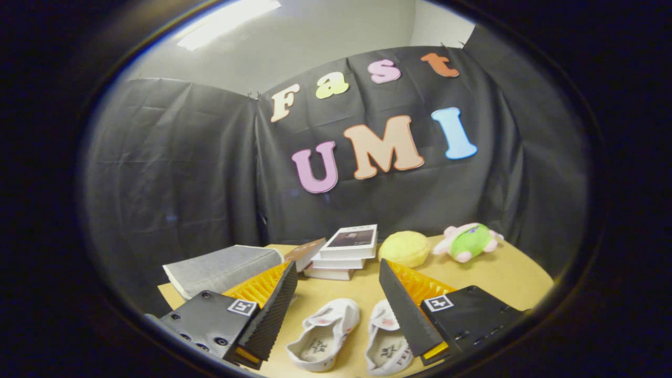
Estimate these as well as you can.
Depth of the point at <360, 90> from the viewer (millimeters)?
=> 887 millimeters.
Kindly provide the distance between the point at <360, 90> and the point at <330, 153>. Give it in millimeters.
=> 520 millimeters.
Along the viewing direction, how far away is the point at <374, 72> (millimeters)?
=> 829 millimeters.
From where the camera sits, does the point at <453, 145> lie nearer than the point at <333, 223>? Write 1 for yes and 0 for no.
=> 1
How far is the point at <282, 190> located from the point at <453, 145> (millimeters)?
=> 1122 millimeters.
distance camera the point at <484, 186>
Give it in millimeters.
=> 659 millimeters.
